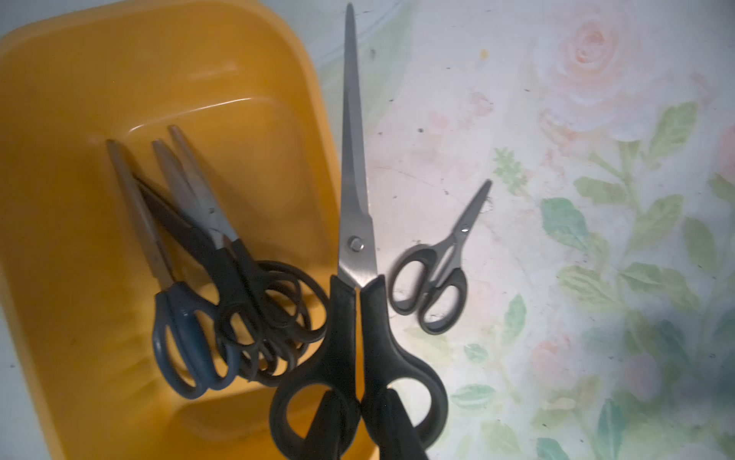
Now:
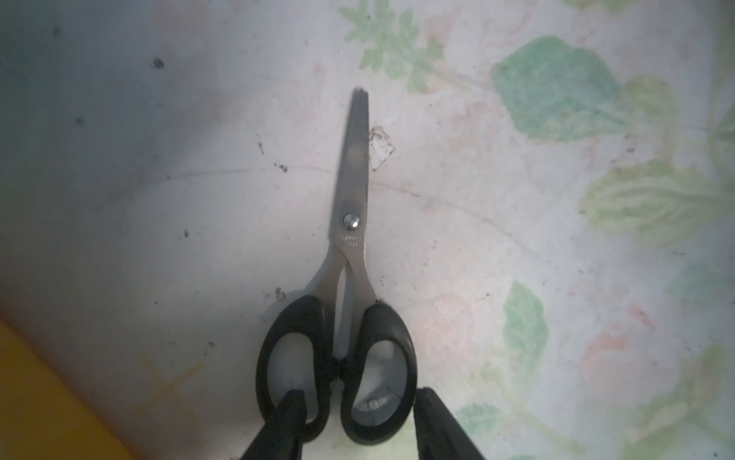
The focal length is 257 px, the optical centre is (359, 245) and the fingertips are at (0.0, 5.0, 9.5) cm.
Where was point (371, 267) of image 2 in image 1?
[463, 252]
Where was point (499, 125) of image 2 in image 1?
[536, 222]
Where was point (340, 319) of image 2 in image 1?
[441, 266]
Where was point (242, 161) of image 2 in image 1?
[432, 181]
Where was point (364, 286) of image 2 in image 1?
[457, 258]
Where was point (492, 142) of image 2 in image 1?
[531, 227]
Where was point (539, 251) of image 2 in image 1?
[533, 284]
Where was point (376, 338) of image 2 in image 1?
[453, 283]
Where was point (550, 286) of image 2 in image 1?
[532, 304]
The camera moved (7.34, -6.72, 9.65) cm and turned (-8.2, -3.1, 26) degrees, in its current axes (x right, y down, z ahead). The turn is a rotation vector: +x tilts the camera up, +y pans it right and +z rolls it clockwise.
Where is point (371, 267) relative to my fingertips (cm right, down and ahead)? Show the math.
Match in image 1: (463, 252)
Lens distortion: small
Without the rotation = (463, 252) rotated by (8.2, 3.1, -26) degrees = (465, 164)
Shift in y = 164 - 267 = -103 px
Pixels from centre = 164 - 245 = -81 px
Depth = (focal length * move down - pixels from centre * move ahead) / shift = (257 * (-6.72) - (-81) * 9.65) / (-103) = (-1727.04 - (-781.65)) / (-103) = -945.39 / (-103) = 9.2 cm
Right of the camera = (x - centre x) * depth / focal length = (371 - 359) * 9.2 / 257 = 0.4 cm
Down from the camera = (y - centre y) * depth / focal length = (267 - 245) * 9.2 / 257 = 0.8 cm
Offset = (right, down, depth) - fingertips = (0.4, 0.8, 9.2) - (0.0, 5.0, 9.5) = (0.4, -4.2, -0.3) cm
Between the fingers? no
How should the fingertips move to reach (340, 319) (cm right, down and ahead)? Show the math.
Match in image 1: (441, 266)
Lens distortion: small
Without the rotation = (441, 266) rotated by (8.2, 3.1, -26) degrees = (450, 188)
Shift in y = 188 - 319 = -131 px
Pixels from centre = 188 - 245 = -57 px
Depth = (focal length * move down - pixels from centre * move ahead) / shift = (257 * (-6.72) - (-57) * 9.65) / (-131) = (-1727.04 - (-550.05)) / (-131) = -1176.99 / (-131) = 9.0 cm
Right of the camera ~ -0.7 cm
Down from the camera ~ 2.4 cm
Offset = (right, down, depth) - fingertips = (-0.7, 2.4, 9.0) - (0.0, 5.0, 9.5) = (-0.7, -2.6, -0.5) cm
Between the fingers? no
